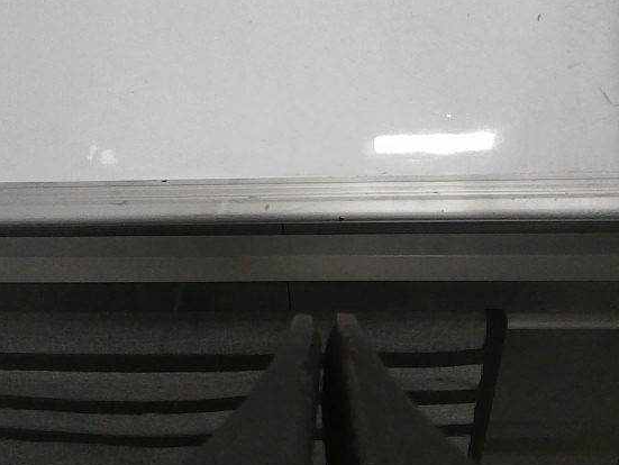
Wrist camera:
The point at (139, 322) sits 35.9 centimeters from the camera.
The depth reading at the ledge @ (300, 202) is 25.6 centimeters.
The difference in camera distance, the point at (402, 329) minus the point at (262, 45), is 9.6 centimeters.
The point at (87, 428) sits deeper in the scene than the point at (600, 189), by 18.9 centimeters.
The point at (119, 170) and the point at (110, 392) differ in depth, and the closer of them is the point at (119, 170).
